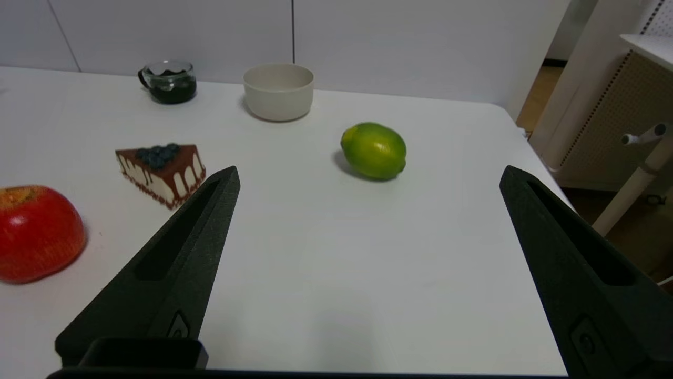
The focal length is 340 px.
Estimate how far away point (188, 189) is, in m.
0.401
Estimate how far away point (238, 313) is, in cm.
29.3
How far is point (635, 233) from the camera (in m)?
1.520
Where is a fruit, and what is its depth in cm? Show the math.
Location: (43, 233)
Edges: (43, 186), (43, 277)
Size in the image = 277 - 186 = 91 px
True size ≈ 8.1 cm
Distance from the camera = focal length · true size / size in the image = 340 · 8.1 / 91 = 30.3 cm
